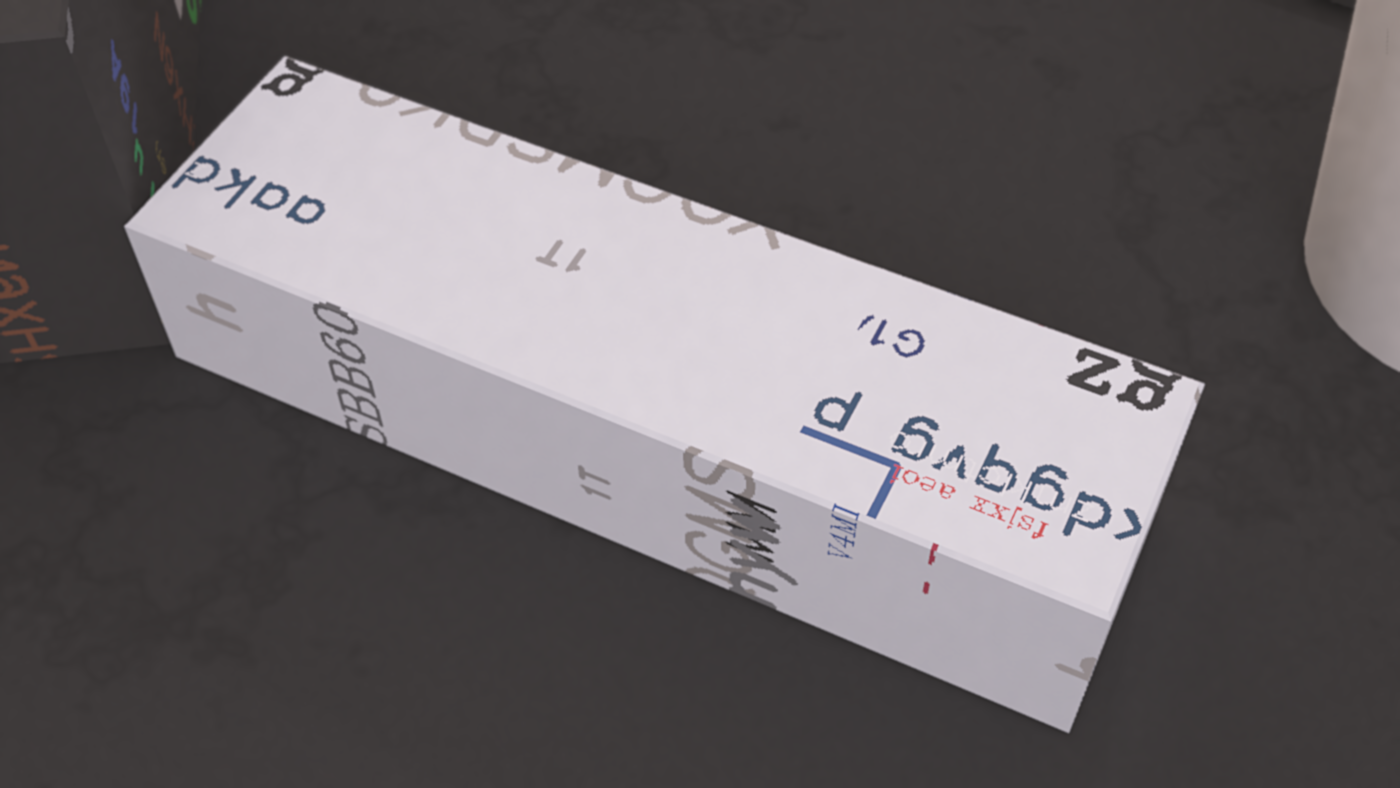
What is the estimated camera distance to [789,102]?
363mm

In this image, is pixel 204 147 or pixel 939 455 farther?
pixel 204 147

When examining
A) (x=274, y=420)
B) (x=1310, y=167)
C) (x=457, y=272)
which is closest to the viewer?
(x=457, y=272)

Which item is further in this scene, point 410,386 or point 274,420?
point 274,420

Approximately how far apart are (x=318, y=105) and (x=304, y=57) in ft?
0.226

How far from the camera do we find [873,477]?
0.850ft

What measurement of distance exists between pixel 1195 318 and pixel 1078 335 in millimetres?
23

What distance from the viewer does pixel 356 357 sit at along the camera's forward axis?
0.949 ft

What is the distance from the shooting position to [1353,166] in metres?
0.300

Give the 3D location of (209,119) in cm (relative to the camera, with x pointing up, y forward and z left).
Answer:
(5.8, 36.1, 10.4)

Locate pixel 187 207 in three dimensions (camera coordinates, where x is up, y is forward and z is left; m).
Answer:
(0.032, 0.294, 0.088)

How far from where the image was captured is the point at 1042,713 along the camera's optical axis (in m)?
0.273

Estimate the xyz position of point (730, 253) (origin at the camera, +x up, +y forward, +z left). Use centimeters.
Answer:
(2.4, 28.7, -0.5)

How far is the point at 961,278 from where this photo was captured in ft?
1.092

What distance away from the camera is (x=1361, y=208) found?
30.2 cm

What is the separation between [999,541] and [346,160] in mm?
133

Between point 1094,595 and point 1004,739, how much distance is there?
0.127 ft

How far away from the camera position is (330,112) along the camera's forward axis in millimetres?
308

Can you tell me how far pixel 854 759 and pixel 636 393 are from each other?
0.068 meters

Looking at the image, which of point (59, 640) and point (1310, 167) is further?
point (1310, 167)

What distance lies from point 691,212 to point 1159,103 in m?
0.125

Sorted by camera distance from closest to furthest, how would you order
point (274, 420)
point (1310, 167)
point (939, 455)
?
1. point (939, 455)
2. point (274, 420)
3. point (1310, 167)

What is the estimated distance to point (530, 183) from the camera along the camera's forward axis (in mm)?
297
